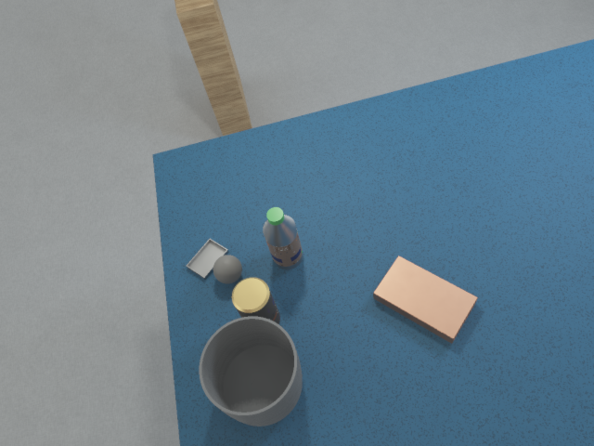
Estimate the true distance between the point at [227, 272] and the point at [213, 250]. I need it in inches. 4.0 inches
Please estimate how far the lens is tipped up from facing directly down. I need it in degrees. 33°
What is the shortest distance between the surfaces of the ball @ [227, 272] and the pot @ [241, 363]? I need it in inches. 4.9 inches
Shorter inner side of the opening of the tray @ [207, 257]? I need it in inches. 1.8 inches
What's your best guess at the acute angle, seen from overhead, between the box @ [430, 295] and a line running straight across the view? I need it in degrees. 36°
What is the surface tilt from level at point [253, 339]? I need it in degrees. 85°
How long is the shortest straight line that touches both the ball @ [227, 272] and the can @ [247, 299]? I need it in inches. 2.3 inches
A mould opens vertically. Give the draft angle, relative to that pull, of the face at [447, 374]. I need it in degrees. 90°
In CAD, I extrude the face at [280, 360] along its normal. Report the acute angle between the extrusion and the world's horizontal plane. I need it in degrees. 90°
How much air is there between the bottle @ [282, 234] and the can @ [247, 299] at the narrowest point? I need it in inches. 3.1 inches
